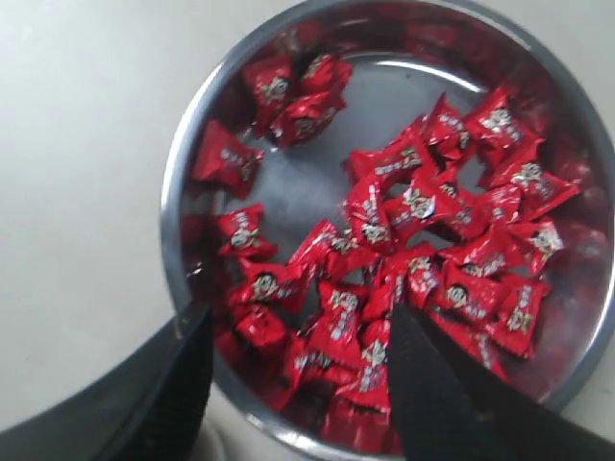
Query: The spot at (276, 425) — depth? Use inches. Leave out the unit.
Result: 7.9
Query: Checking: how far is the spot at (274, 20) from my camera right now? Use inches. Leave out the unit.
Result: 9.4
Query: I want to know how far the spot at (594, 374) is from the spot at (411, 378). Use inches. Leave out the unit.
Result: 8.8
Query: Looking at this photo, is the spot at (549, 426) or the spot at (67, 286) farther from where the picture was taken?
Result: spot at (67, 286)
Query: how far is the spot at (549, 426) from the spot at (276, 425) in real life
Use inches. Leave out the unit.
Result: 6.0
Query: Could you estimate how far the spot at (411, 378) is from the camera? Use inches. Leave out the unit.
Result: 3.9
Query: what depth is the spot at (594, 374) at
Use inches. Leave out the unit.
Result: 10.5
